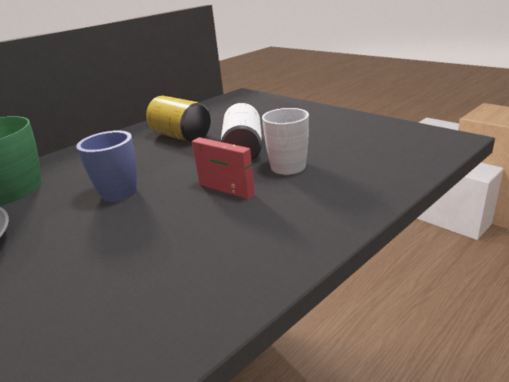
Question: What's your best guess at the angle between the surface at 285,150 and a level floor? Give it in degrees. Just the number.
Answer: 85

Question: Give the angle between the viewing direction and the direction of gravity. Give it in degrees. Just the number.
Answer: 61

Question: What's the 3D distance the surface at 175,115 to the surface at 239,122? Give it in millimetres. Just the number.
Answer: 150

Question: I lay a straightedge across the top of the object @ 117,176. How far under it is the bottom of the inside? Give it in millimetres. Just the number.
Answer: 82

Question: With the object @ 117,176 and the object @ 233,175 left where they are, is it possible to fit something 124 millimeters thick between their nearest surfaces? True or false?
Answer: false

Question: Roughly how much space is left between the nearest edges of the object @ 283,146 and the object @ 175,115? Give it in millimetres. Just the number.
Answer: 172

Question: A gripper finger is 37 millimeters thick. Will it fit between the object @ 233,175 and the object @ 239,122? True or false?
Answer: true

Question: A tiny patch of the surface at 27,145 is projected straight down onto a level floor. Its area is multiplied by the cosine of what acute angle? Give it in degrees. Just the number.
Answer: 86

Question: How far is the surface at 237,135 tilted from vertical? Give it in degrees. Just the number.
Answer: 0

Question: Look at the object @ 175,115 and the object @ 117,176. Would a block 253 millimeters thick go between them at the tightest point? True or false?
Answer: false

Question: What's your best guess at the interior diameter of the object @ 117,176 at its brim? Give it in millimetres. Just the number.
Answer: 65

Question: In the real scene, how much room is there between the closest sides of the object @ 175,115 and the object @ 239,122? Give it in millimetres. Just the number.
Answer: 34

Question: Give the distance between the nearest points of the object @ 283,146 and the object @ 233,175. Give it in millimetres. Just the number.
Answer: 63

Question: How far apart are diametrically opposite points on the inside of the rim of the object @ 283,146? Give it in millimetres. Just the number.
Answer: 64

